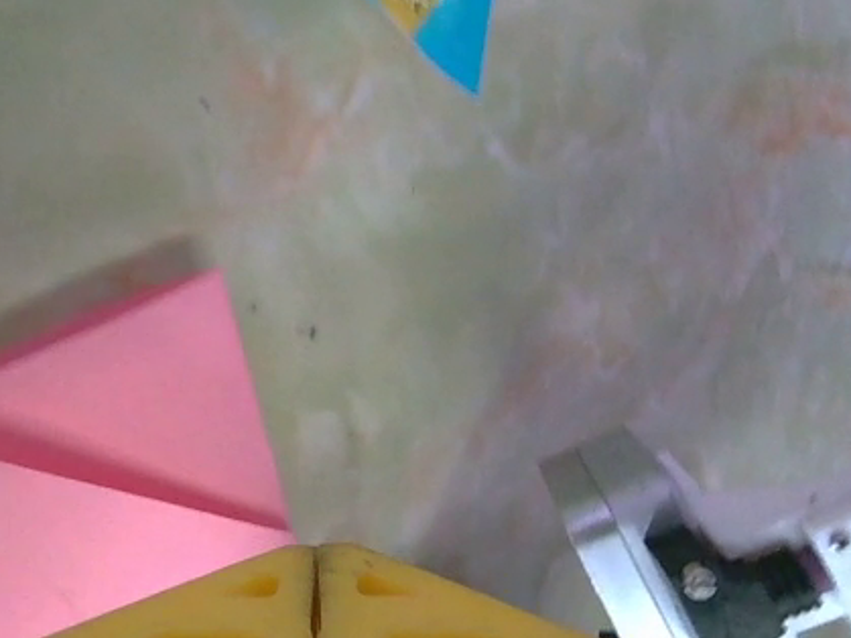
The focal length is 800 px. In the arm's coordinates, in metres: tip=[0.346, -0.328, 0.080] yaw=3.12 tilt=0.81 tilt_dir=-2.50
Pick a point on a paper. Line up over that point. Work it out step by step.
Paper: pixel (66, 488)
Spot straight below the gripper: (94, 432)
Gap right in the picture ≈ -0.006 m
Gap up in the picture ≈ -0.010 m
Picture right, in the arm's axes = (cos(yaw), sin(yaw)) = (cos(3.12), sin(3.12)) = (-1.000, 0.022)
Picture up, in the arm's axes = (-sin(yaw), cos(yaw)) = (-0.022, -1.000)
Move = gap right × picture right + gap up × picture up = -0.006 × (-1.000, 0.022) + (-0.010) × (-0.022, -1.000) = (0.006, 0.010) m
New position = tip + move = (0.346, -0.328) + (0.006, 0.010) = (0.352, -0.318) m
Length of the move = √(0.006² + 0.010²) = 0.012 m
Lined up before the move (within 0.02 m)? 0.012 < 0.02, so yes
